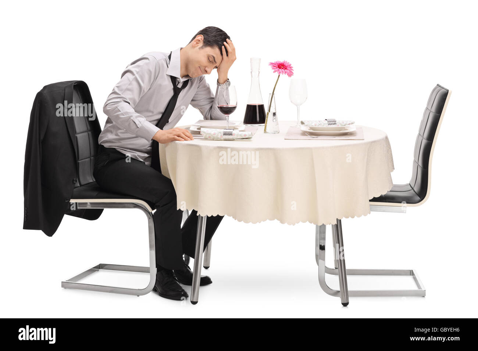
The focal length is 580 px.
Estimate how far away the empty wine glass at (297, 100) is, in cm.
390.8
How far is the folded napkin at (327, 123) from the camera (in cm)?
387.6
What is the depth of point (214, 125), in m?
4.21
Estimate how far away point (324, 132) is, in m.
3.64
